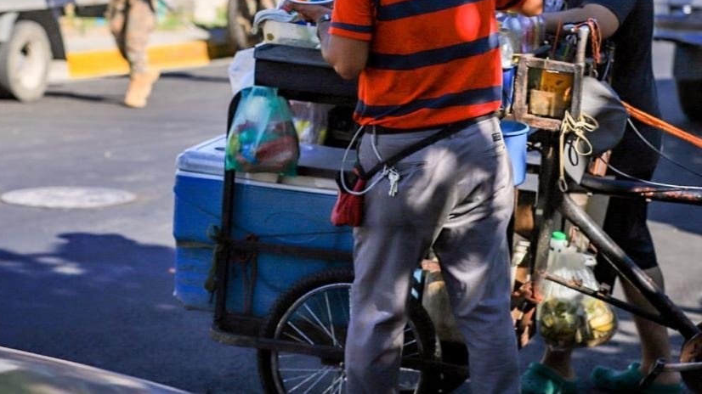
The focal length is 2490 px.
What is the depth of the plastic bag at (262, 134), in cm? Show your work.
Endpoints: (262, 86), (262, 172)
Actual span ≈ 27.6 cm
Span in the image = 172 - 86 = 86 px
Distance from the camera = focal length * actual span / span in the image = 2490 * 27.6 / 86 = 799.1 cm
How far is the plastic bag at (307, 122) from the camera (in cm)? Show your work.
Endpoints: (310, 102), (310, 144)
Actual span ≈ 14.5 cm
Span in the image = 144 - 102 = 42 px
Distance from the camera = focal length * actual span / span in the image = 2490 * 14.5 / 42 = 859.6 cm
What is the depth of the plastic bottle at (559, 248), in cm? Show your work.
Endpoints: (555, 230), (551, 272)
Actual span ≈ 14.1 cm
Span in the image = sqrt((555 - 551)^2 + (272 - 230)^2) = 42 px
Distance from the camera = focal length * actual span / span in the image = 2490 * 14.1 / 42 = 835.9 cm
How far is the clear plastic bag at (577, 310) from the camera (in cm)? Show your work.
Endpoints: (571, 248), (571, 349)
Actual span ≈ 34.2 cm
Span in the image = 349 - 248 = 101 px
Distance from the camera = focal length * actual span / span in the image = 2490 * 34.2 / 101 = 843.1 cm
